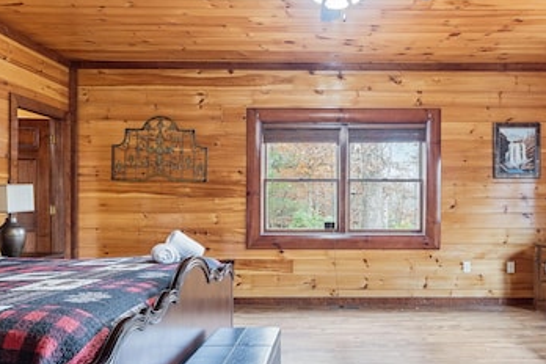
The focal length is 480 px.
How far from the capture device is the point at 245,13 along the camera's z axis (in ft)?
12.7

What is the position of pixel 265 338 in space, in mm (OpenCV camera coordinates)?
(-27, 804, 2433)

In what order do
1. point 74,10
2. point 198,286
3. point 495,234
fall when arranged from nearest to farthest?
point 198,286
point 74,10
point 495,234

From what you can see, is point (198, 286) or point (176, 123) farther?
point (176, 123)

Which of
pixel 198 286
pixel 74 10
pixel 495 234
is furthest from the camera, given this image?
pixel 495 234

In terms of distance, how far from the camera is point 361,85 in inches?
197

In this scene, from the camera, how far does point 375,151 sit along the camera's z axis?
506 cm

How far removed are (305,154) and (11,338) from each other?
13.0 ft

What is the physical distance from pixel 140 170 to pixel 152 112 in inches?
24.5

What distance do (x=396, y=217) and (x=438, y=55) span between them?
171 cm

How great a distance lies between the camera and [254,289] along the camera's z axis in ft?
16.6

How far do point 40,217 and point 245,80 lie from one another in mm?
2688

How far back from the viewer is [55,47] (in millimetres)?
4904

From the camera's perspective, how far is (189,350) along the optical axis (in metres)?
2.38

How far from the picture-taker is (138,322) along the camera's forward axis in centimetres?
172

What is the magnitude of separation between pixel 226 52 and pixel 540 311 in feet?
13.3

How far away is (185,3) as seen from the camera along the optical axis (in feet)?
12.3

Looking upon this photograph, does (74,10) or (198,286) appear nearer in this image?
(198,286)

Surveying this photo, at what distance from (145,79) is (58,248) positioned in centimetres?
194

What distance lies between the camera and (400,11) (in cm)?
367

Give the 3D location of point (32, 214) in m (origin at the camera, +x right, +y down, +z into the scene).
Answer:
(-2.64, 0.38, 5.72)

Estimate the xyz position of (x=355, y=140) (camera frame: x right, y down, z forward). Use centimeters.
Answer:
(90, -44, 506)
